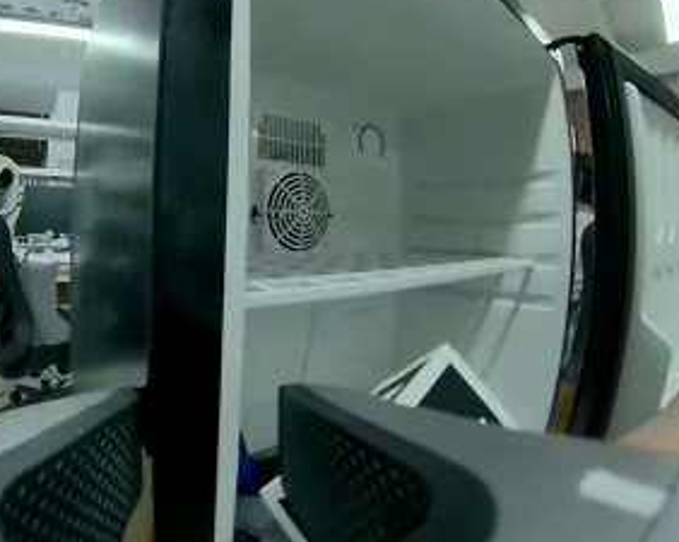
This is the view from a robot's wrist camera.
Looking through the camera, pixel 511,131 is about 38.2 cm away.
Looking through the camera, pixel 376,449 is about 7.5 cm away.
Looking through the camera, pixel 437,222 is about 46.0 cm away.
